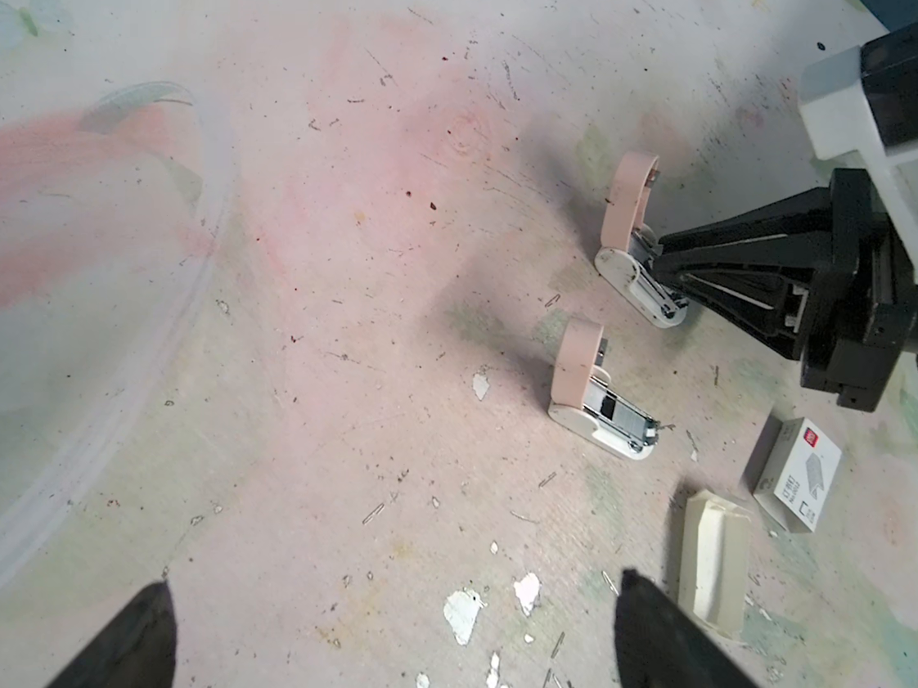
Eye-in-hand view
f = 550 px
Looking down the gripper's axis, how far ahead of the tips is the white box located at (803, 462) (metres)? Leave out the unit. 0.18
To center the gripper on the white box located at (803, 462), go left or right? right
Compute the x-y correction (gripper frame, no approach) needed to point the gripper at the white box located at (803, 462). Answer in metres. right by 0.24; down by 0.15
